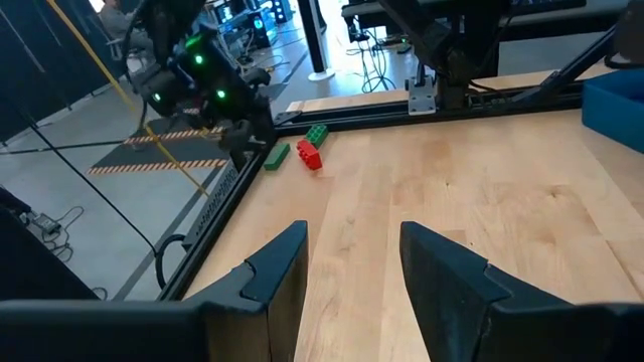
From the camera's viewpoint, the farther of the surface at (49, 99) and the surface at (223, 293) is the surface at (49, 99).
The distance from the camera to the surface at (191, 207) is 207 centimetres.
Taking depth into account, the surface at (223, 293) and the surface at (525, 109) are 65 centimetres apart.
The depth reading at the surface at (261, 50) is 495 centimetres.
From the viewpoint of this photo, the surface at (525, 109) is 57 centimetres away.
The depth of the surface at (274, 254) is 8 centimetres.
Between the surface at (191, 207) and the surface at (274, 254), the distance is 216 centimetres.
